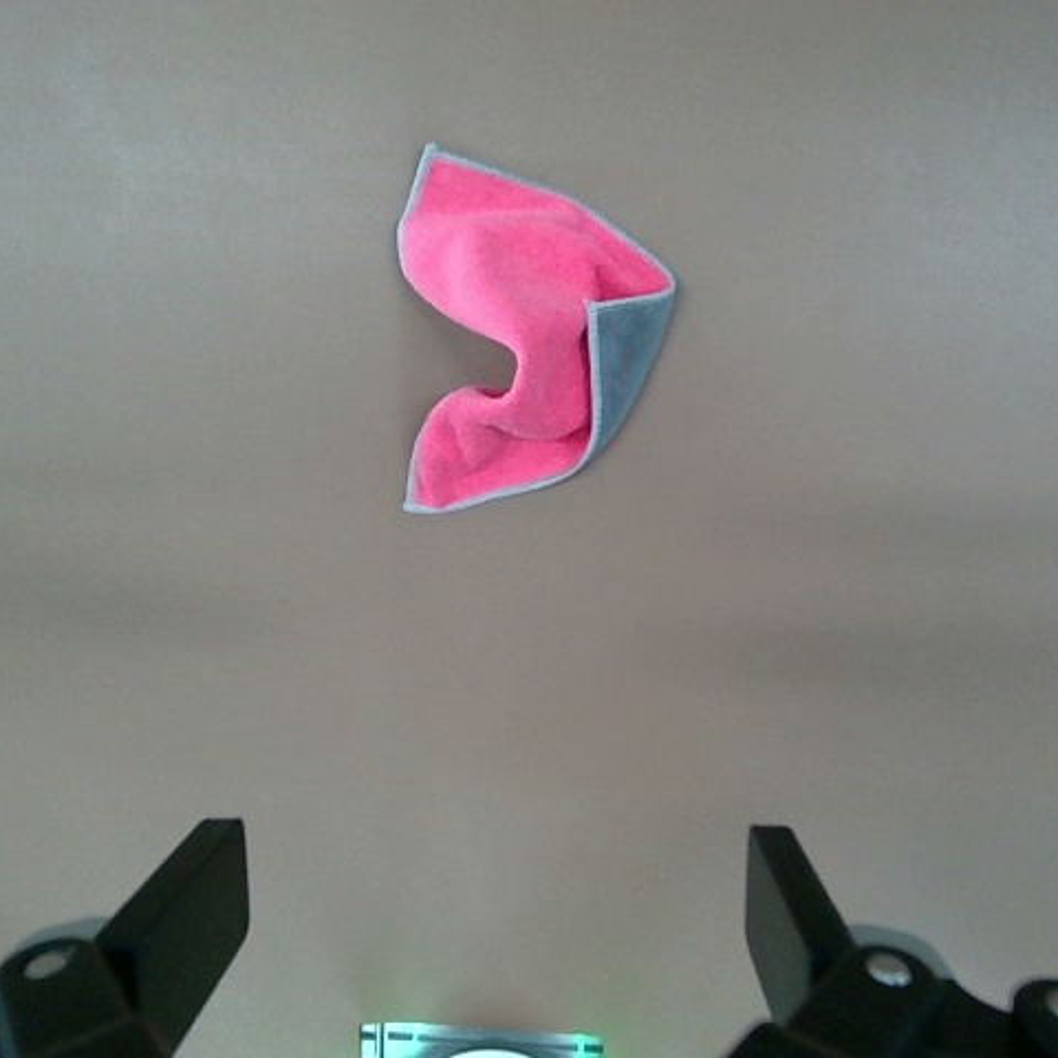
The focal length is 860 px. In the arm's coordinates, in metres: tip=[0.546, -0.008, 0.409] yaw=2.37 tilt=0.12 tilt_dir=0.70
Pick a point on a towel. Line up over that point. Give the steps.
Towel: pixel (519, 263)
Spot straight below the gripper: (546, 476)
Error right in the picture ~ -0.014 m
Error up in the picture ~ 0.132 m
Picture right, in the arm's axes = (cos(yaw), sin(yaw)) = (cos(2.37), sin(2.37)) = (-0.717, 0.697)
Picture up, in the arm's axes = (-sin(yaw), cos(yaw)) = (-0.697, -0.717)
Move = error right * picture right + error up * picture up = -0.014 * (-0.717, 0.697) + 0.132 * (-0.697, -0.717) = (-0.082, -0.104) m
Goal = tip + move = (0.546, -0.008) + (-0.082, -0.104) = (0.464, -0.112) m
Length of the move = sqrt((-0.082)**2 + (-0.104)**2) = 0.132 m
Lined up already (within 0.02 m)? 0.132 >= 0.02, so no
